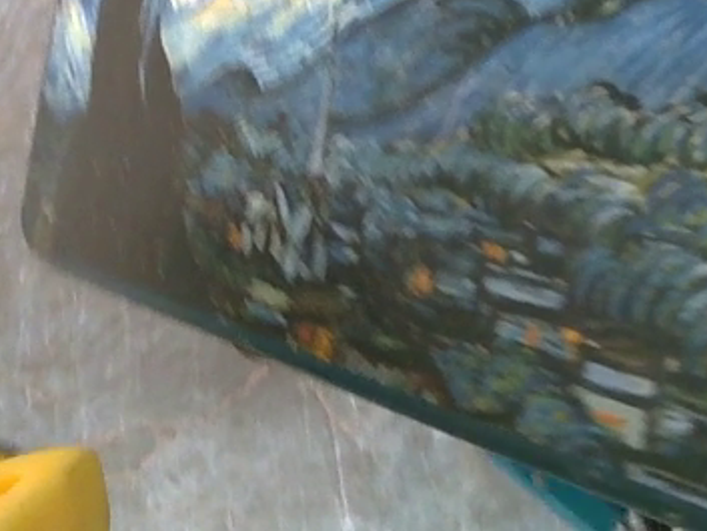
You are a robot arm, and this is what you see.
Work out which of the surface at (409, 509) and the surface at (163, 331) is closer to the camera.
the surface at (409, 509)

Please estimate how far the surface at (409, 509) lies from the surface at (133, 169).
~10.0 centimeters

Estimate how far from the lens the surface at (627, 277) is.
~6.7 centimeters

